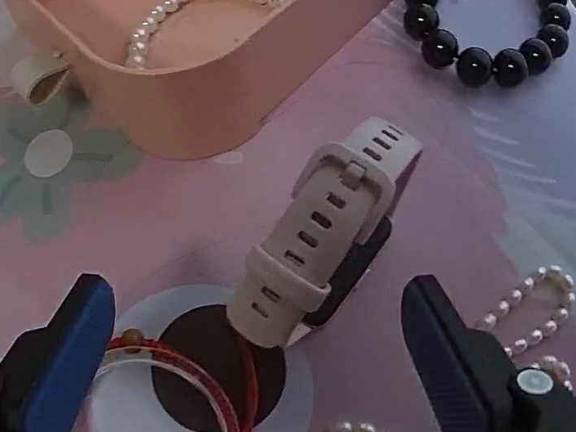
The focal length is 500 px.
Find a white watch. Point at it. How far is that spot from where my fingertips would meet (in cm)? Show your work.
Where the fingertips would meet: at (258, 272), depth: about 13.1 cm
White watch: at (352, 183), depth: about 10.8 cm
Ahead = object depth - fingertip depth = 10.8 - 13.1 = -2.3 cm
Right of the fingertips: about 2.1 cm
Down from the fingertips: about -2.6 cm
Distance = sqrt(ahead^2 + right^2 + down^2) = sqrt((-2.3)^2 + 2.1^2 + (-2.6)^2) = 4.1 cm
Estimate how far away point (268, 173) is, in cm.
17.5
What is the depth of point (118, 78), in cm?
14.3
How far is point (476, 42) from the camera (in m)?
0.20
